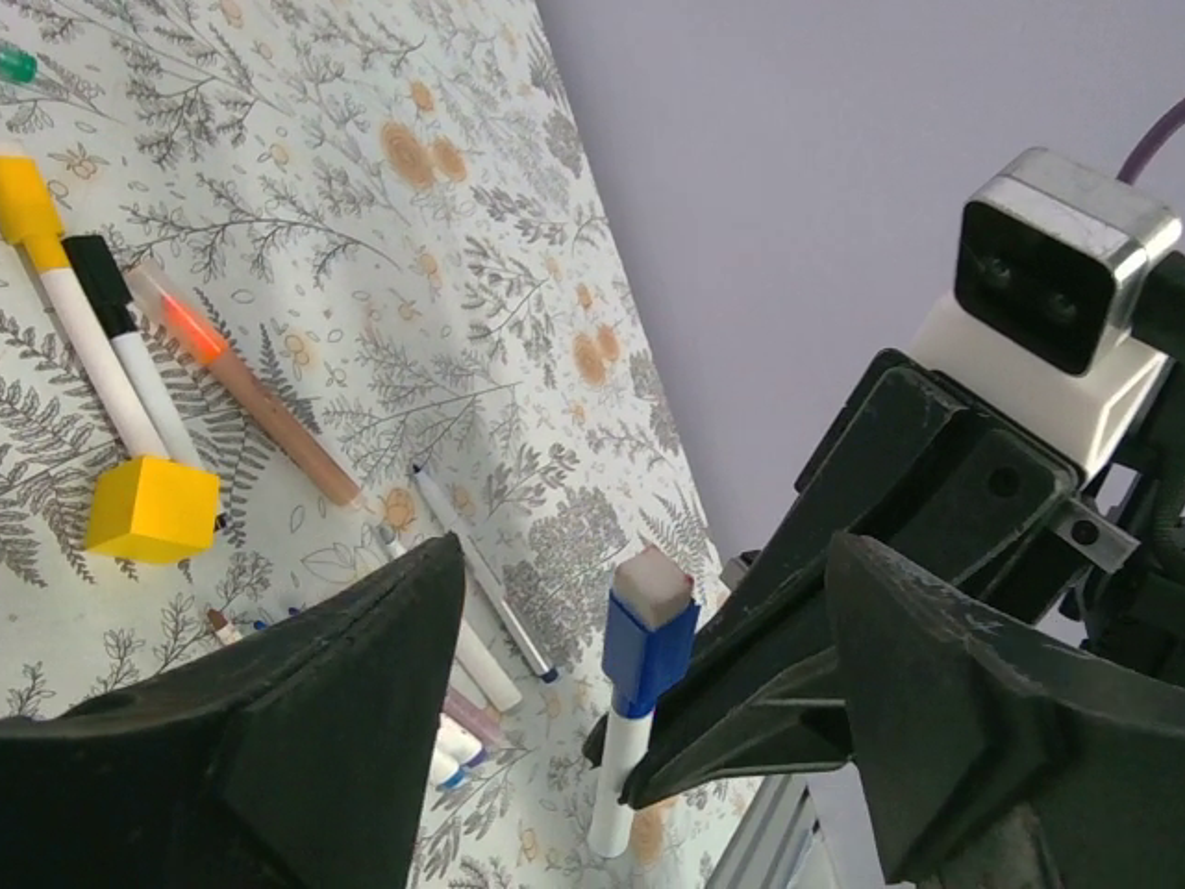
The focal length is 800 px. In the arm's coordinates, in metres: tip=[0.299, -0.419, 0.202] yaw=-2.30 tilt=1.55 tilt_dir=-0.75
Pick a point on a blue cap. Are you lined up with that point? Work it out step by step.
Blue cap: pixel (643, 652)
Going straight down, the gripper lands at: (69, 721)
Gap right in the picture ≈ 0.002 m
Gap up in the picture ≈ -0.019 m, ignoring height (the point only appears above the landing spot because of the viewpoint)
Picture right, in the arm's axes = (cos(yaw), sin(yaw)) = (cos(-2.30), sin(-2.30)) = (-0.666, -0.746)
Picture up, in the arm's axes = (-sin(yaw), cos(yaw)) = (0.746, -0.666)
Move = gap right × picture right + gap up × picture up = 0.002 × (-0.666, -0.746) + (-0.019) × (0.746, -0.666) = (-0.016, 0.011) m
Target = tip + move = (0.299, -0.419) + (-0.016, 0.011) = (0.283, -0.408) m
Distance to move = √((-0.016)² + 0.011²) = 0.019 m
Lined up (within 0.02 m)? 0.019 < 0.02, so yes
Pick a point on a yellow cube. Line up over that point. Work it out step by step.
Yellow cube: pixel (158, 495)
Going straight down, the gripper lands at: (69, 721)
Gap right in the picture ≈ -0.016 m, ignoring height (the point only appears right of the landing spot because of the viewpoint)
Gap up in the picture ≈ 0.060 m
Picture right, in the arm's axes = (cos(yaw), sin(yaw)) = (cos(-2.30), sin(-2.30)) = (-0.666, -0.746)
Picture up, in the arm's axes = (-sin(yaw), cos(yaw)) = (0.746, -0.666)
Move = gap right × picture right + gap up × picture up = -0.016 × (-0.666, -0.746) + 0.060 × (0.746, -0.666) = (0.055, -0.028) m
Target = tip + move = (0.299, -0.419) + (0.055, -0.028) = (0.354, -0.447) m
Distance to move = √(0.055² + (-0.028)²) = 0.062 m
Lined up already (within 0.02 m)? 0.062 ≥ 0.02, so no
